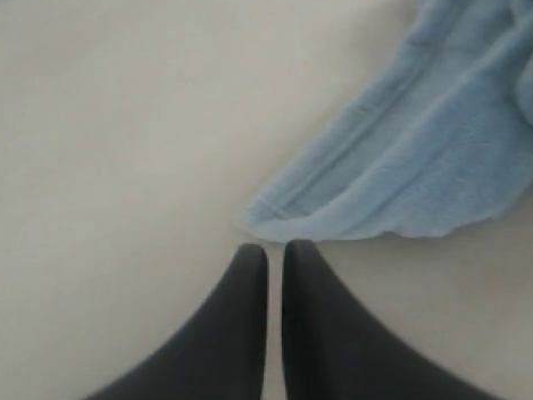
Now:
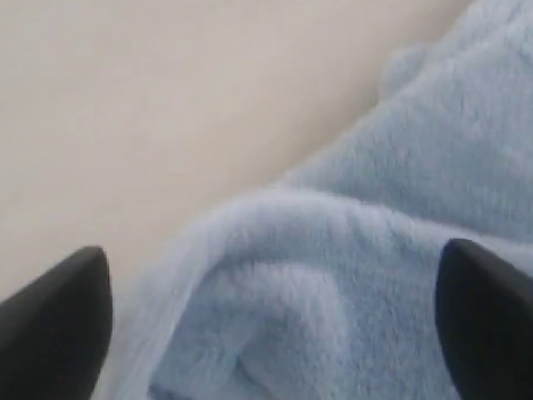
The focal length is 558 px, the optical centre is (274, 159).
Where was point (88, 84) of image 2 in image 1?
out of view
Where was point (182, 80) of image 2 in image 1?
[45, 225]
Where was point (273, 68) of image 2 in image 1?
[115, 204]
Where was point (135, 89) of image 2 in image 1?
[9, 239]
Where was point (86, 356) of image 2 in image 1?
on the gripper
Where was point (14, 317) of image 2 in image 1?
on the gripper
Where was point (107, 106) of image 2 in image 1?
out of view
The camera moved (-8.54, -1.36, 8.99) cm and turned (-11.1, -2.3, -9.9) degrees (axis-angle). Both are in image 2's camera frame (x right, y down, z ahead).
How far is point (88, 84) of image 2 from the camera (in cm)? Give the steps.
Match in image 1: out of view, so can't triangulate
Depth: about 27.5 cm
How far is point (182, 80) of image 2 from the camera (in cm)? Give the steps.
Match in image 1: (45, 225)
Lens distortion: small
With the camera's turn undone = (45, 225) rotated by (11.1, 2.3, 9.9) degrees = (72, 79)
Shift in x = 72 - 182 = -110 px
Pixels from centre = 72 - 274 = -202 px
Depth = (focal length * move right - pixels from centre * move ahead) / shift = (558 * (-8.54) - (-202) * 8.99) / (-110) = (-4765.32 - (-1815.98)) / (-110) = -2949.34 / (-110) = 26.8 cm
